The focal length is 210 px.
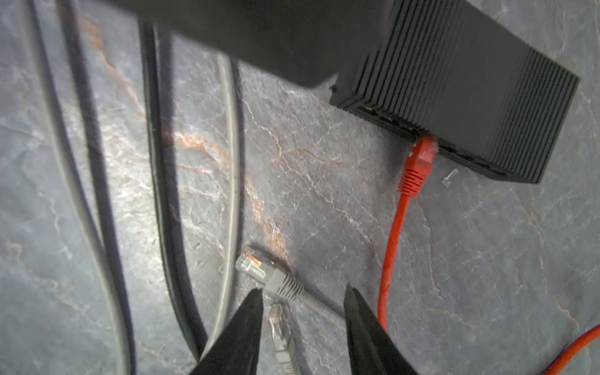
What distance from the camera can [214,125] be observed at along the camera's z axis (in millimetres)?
116

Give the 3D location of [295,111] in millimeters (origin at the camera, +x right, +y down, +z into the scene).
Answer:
(-4, -38, 124)

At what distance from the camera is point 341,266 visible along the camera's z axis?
143mm

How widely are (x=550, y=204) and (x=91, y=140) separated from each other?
0.323 metres

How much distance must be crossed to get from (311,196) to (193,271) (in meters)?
0.082

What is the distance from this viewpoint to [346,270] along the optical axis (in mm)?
145

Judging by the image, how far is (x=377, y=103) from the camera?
0.105 m

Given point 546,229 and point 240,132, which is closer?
point 240,132

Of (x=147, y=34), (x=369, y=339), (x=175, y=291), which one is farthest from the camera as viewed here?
(x=175, y=291)

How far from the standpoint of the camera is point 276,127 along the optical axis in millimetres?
123

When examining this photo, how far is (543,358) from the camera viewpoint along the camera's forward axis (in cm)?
19.9

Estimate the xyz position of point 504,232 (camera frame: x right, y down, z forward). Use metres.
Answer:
(0.161, 0.040, 0.169)

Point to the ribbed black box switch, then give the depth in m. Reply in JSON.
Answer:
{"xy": [470, 81], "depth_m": 0.115}

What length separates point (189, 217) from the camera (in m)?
0.120

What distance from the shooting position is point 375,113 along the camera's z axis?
12.1 centimetres

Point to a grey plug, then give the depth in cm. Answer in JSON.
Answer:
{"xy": [259, 269], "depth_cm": 12.1}

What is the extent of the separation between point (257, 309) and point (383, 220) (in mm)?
96

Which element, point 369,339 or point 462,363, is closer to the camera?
point 369,339

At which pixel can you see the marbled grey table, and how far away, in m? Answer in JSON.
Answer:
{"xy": [324, 194], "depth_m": 0.134}

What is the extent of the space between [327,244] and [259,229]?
0.149 feet
